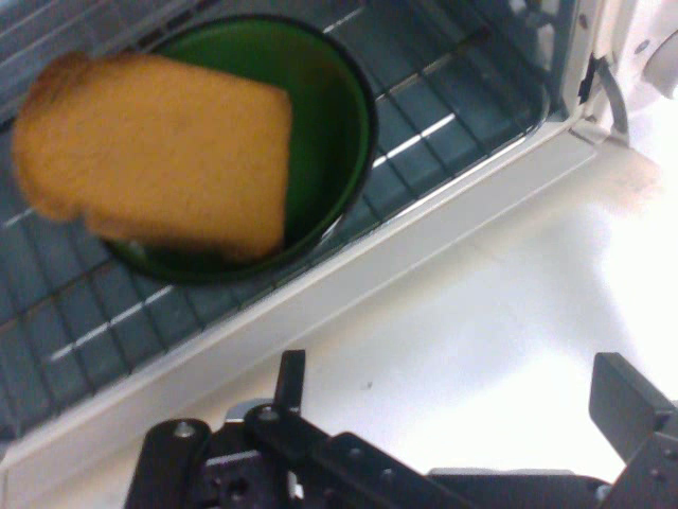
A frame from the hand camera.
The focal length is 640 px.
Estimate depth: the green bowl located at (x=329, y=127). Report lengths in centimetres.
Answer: 35cm
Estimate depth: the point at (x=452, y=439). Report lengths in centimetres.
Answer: 36cm
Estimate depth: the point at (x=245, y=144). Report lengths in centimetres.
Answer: 34cm
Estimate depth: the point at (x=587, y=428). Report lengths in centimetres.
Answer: 35cm
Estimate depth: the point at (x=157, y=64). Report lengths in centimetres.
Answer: 34cm
